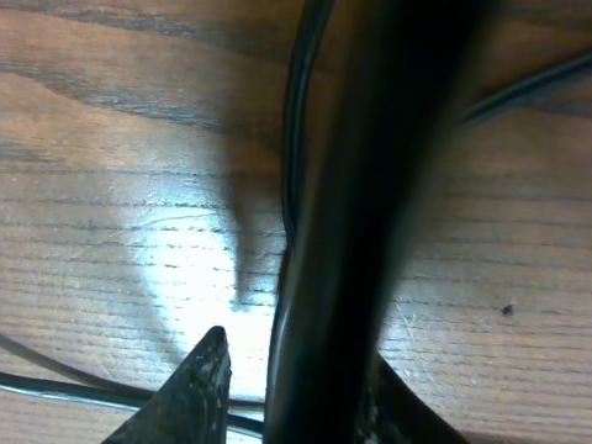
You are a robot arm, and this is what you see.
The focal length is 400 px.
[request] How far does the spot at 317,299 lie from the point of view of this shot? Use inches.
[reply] The z-distance from the camera to the spot at 317,299 is 3.8 in.
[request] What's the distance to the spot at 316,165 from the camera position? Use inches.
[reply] The estimated depth of the spot at 316,165 from the camera is 3.5 in.
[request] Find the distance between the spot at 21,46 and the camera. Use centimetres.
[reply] The depth of the spot at 21,46 is 8.3 cm.
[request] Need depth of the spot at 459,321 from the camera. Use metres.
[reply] The estimated depth of the spot at 459,321 from the camera is 0.104 m.
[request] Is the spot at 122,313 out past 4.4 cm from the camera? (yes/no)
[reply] yes
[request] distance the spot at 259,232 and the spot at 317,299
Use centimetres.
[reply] The vector from the spot at 259,232 to the spot at 317,299 has a length of 2.1 cm.
